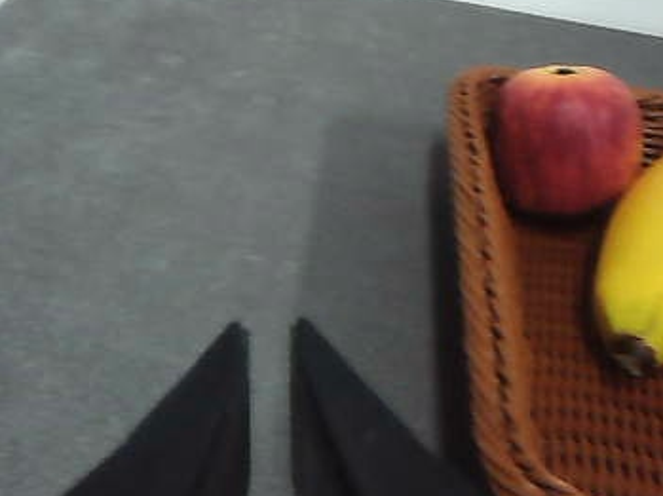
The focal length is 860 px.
Before I do anything, I need to know how wide the dark red apple at 567,120 is. -> Looks like 67 mm.
Estimate how far from the lens the yellow banana is. -> Somewhere near 338 mm.
